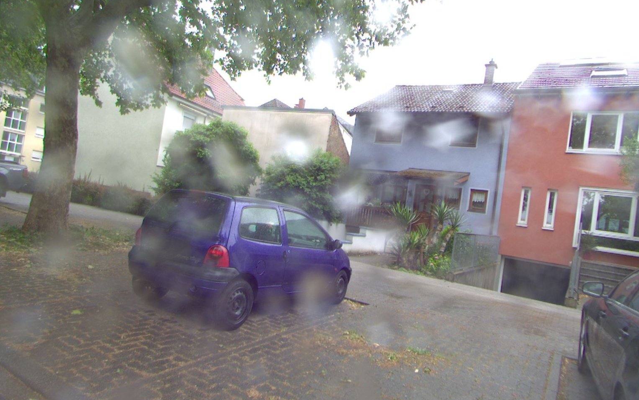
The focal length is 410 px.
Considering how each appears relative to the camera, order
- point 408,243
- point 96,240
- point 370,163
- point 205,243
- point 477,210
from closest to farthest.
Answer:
point 205,243, point 96,240, point 408,243, point 477,210, point 370,163

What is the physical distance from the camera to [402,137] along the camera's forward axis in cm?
1832

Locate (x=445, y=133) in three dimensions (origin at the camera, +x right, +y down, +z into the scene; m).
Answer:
(5.32, -2.71, 17.25)

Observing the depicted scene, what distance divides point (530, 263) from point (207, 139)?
45.0 feet

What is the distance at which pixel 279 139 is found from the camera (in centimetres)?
2247

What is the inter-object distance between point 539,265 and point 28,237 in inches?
610

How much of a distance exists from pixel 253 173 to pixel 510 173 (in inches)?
426

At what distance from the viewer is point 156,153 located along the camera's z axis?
26433mm

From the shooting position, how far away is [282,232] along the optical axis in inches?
208

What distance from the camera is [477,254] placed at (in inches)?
492

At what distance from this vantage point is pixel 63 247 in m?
7.68

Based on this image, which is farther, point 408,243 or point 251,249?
point 408,243

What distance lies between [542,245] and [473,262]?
4537 millimetres

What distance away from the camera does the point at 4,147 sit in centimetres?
4973

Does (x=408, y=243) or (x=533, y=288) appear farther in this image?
(x=533, y=288)

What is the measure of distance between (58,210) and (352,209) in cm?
1294

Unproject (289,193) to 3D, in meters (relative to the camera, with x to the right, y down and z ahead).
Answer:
(-1.28, -0.25, 17.99)

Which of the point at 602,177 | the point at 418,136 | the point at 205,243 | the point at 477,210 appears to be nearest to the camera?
the point at 205,243

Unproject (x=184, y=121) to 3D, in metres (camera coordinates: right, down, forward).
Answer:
(-9.02, -5.07, 28.17)

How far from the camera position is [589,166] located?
1426 centimetres

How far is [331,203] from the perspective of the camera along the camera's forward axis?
18005 millimetres

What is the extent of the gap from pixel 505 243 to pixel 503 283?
5.09 ft
